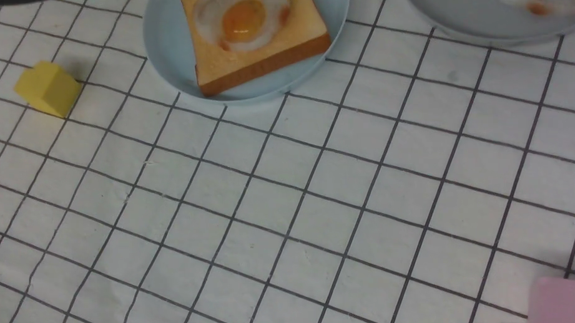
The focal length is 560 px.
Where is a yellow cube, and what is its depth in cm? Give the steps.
Pixel: (47, 86)
Endpoints: (36, 109), (59, 66)
Size in the image = √((59 − 36)² + (109 − 66)²) = 49 px
Actual size ≈ 4.8 cm
Distance from the camera = focal length × actual size ÷ size in the image = 560 × 4.8 ÷ 49 = 54.9 cm
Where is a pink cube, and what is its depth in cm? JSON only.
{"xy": [565, 300], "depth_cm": 34.8}
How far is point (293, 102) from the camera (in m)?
0.49
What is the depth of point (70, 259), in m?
0.49
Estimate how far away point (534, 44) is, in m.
0.46
